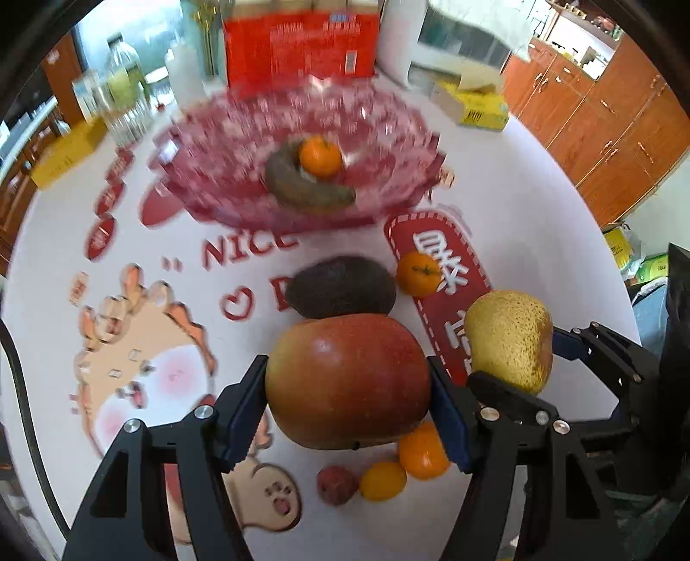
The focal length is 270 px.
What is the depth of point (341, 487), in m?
0.14
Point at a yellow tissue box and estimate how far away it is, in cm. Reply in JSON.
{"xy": [468, 108], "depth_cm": 33.2}
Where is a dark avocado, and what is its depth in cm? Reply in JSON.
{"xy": [343, 285], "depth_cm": 17.8}
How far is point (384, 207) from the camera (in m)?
0.18
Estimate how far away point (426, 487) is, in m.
0.17
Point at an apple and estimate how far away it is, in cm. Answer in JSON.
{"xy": [346, 380], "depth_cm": 8.0}
